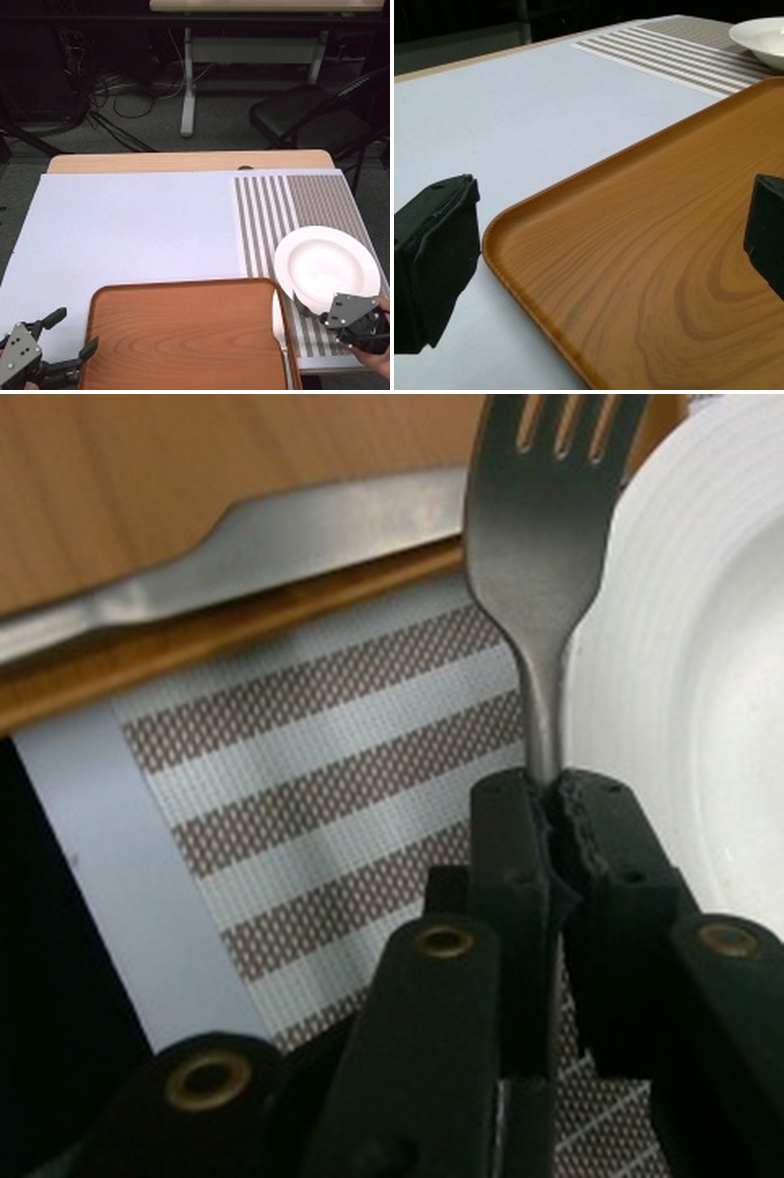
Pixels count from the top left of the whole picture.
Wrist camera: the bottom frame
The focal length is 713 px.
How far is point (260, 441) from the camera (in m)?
0.153
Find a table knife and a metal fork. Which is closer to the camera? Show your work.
Table knife: pixel (200, 575), depth ≈ 14.1 cm
Metal fork: pixel (536, 542), depth ≈ 9.8 cm
Depths: 9.8 < 14.1
Answer: metal fork
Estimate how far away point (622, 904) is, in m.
0.074
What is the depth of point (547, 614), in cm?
10.0
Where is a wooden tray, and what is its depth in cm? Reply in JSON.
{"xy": [41, 477], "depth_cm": 13.7}
